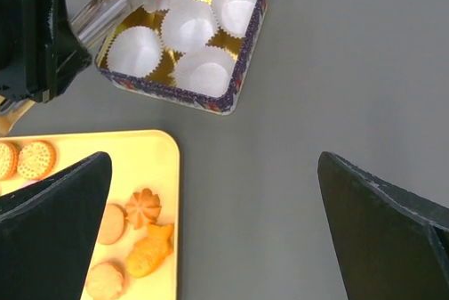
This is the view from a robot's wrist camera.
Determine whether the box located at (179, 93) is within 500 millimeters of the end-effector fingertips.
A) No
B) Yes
B
